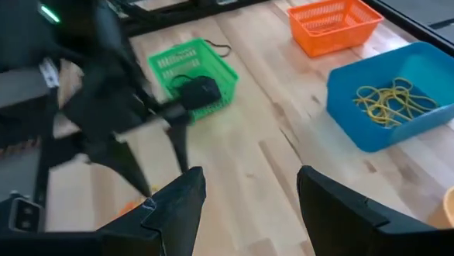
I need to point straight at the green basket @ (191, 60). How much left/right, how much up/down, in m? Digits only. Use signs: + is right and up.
[-0.09, +0.02]
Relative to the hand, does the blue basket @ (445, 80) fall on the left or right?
right
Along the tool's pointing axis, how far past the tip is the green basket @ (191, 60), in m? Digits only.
0.42
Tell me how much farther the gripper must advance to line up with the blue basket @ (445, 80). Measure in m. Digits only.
0.30
